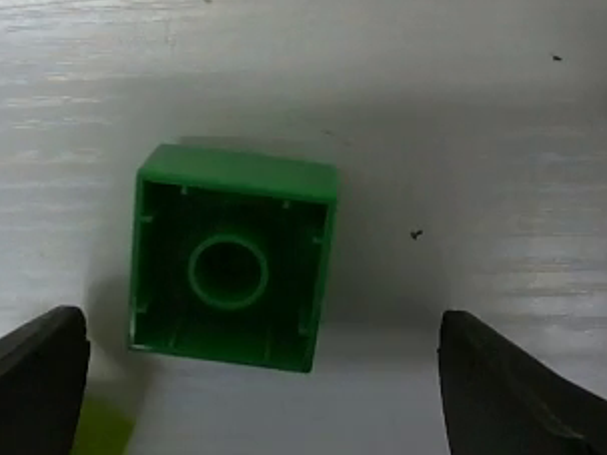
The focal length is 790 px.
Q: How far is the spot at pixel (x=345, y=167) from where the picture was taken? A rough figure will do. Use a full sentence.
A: The spot at pixel (x=345, y=167) sits 14 cm from the camera.
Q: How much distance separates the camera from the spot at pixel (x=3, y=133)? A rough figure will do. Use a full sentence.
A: The range from the camera to the spot at pixel (x=3, y=133) is 14 cm.
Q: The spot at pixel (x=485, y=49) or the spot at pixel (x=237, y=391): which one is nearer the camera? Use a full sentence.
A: From the camera's viewpoint, the closer of the spot at pixel (x=485, y=49) and the spot at pixel (x=237, y=391) is the spot at pixel (x=485, y=49).
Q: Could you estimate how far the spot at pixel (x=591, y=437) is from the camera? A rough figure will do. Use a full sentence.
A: The spot at pixel (x=591, y=437) has a depth from the camera of 9 cm.
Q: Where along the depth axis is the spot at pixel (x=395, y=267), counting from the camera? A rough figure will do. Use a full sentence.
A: From where the picture was taken, the spot at pixel (x=395, y=267) is about 15 cm away.
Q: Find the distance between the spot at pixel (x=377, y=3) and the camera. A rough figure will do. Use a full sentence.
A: Measured from the camera, the spot at pixel (x=377, y=3) is 13 cm away.
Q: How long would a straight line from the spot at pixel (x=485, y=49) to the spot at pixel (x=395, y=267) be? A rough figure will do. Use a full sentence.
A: A straight line from the spot at pixel (x=485, y=49) to the spot at pixel (x=395, y=267) would be 4 cm long.
